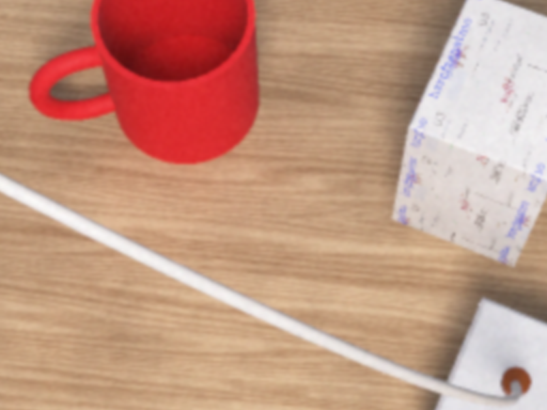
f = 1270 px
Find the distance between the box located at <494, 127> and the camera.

About 52.9 cm.

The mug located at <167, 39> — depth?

65.8 cm.

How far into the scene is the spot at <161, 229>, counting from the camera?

Roughly 62.1 cm.

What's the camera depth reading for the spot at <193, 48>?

Close to 65.6 cm.

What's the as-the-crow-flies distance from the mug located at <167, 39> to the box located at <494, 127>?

Straight line: 20.2 cm.

